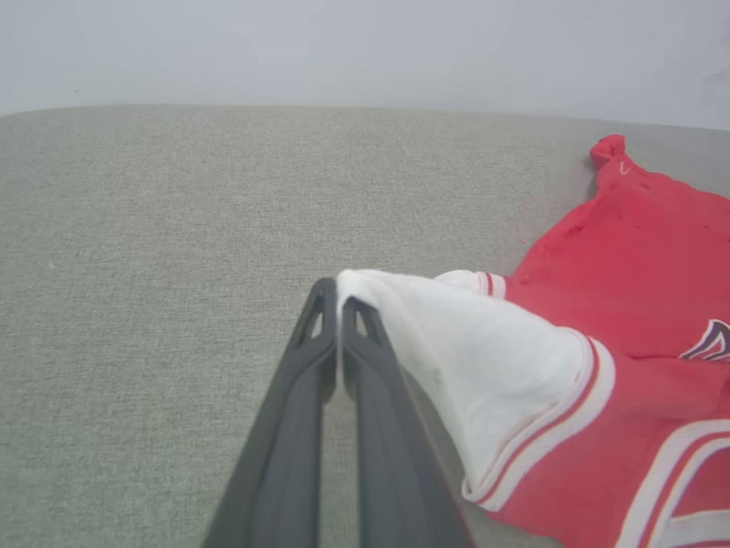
How far back from the lens is the point at (41, 266)?
A) 14.4 in
B) 8.8 in
C) 23.7 in
D) 5.3 in
B

Can you tell how far the point at (545, 119) is from the camera?
A) 33.7 in
B) 63.9 in
C) 17.7 in
C

Estimate depth: the point at (71, 209).
A) 15.3 in
B) 10.2 in
C) 6.8 in
B

